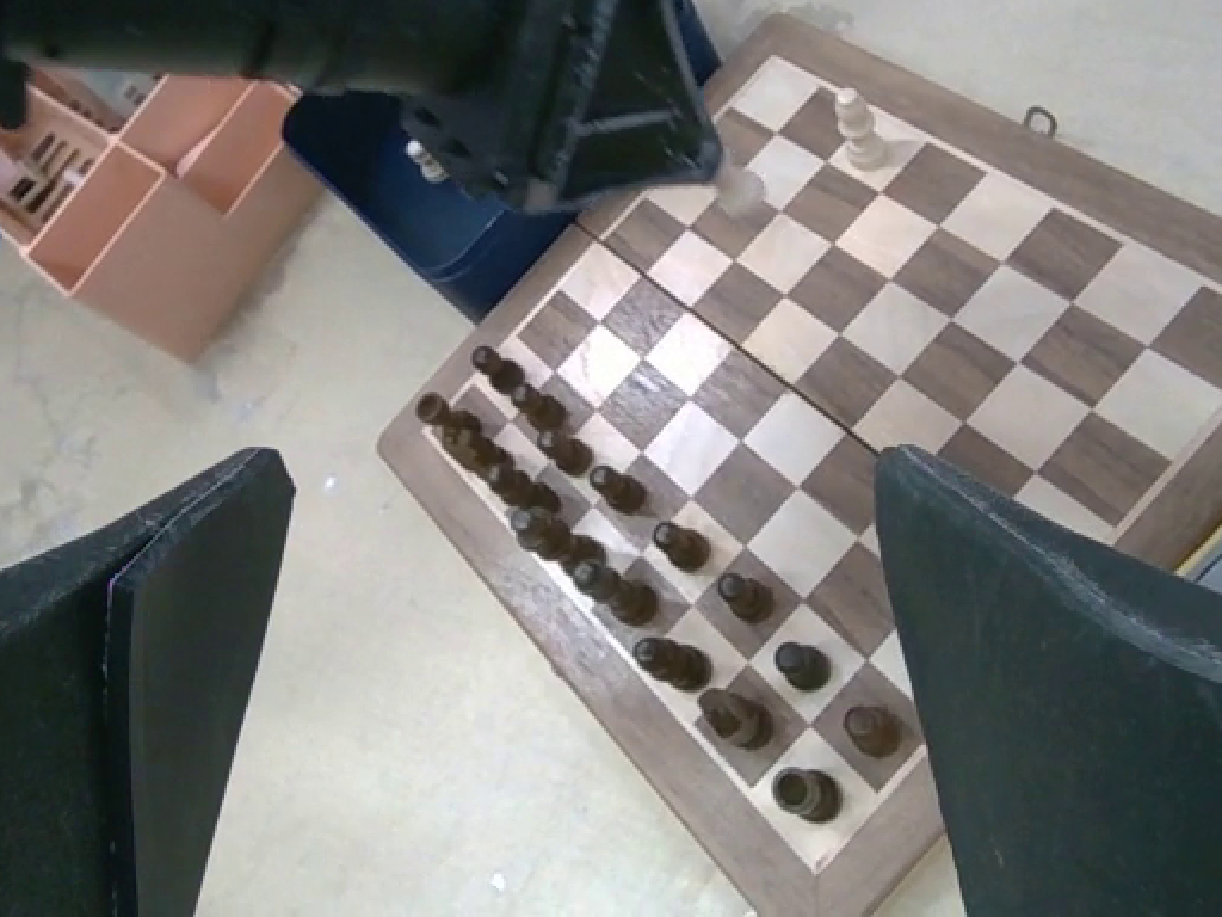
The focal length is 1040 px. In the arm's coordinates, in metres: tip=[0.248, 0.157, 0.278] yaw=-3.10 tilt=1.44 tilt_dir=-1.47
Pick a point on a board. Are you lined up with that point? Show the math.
Board: at (1065, 333)
Where the gripper would land, going straight down: (927, 756)
Gap right in the image ≈ 0.077 m
Gap up in the image ≈ 0.135 m
Image right, in the arm's axes = (cos(yaw), sin(yaw)) = (cos(-3.10), sin(-3.10)) = (-0.999, -0.042)
Image up, in the arm's axes = (-sin(yaw), cos(yaw)) = (0.042, -0.999)
Move = gap right * image right + gap up * image up = 0.077 * (-0.999, -0.042) + 0.135 * (0.042, -0.999) = (-0.071, -0.138) m
New position = tip + move = (0.248, 0.157) + (-0.071, -0.138) = (0.177, 0.019) m
Distance to move = sqrt((-0.071)^2 + (-0.138)^2) = 0.155 m
Lined up (within 0.02 m)? 0.155 >= 0.02, so no
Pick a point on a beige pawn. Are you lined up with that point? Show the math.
Beige pawn: at (869, 151)
Where the gripper would land, going straight down: (927, 756)
Gap right in the image ≈ 0.022 m (as if seen from straight overhead; perspective puts the point's pixel left of the landing spot)
Gap up in the image ≈ 0.236 m
Image right, in the arm's axes = (cos(yaw), sin(yaw)) = (cos(-3.10), sin(-3.10)) = (-0.999, -0.042)
Image up, in the arm's axes = (-sin(yaw), cos(yaw)) = (0.042, -0.999)
Move = gap right * image right + gap up * image up = 0.022 * (-0.999, -0.042) + 0.236 * (0.042, -0.999) = (-0.012, -0.237) m
New position = tip + move = (0.248, 0.157) + (-0.012, -0.237) = (0.236, -0.080) m
Distance to move = sqrt((-0.012)^2 + (-0.237)^2) = 0.237 m
Lined up (within 0.02 m)? 0.237 >= 0.02, so no
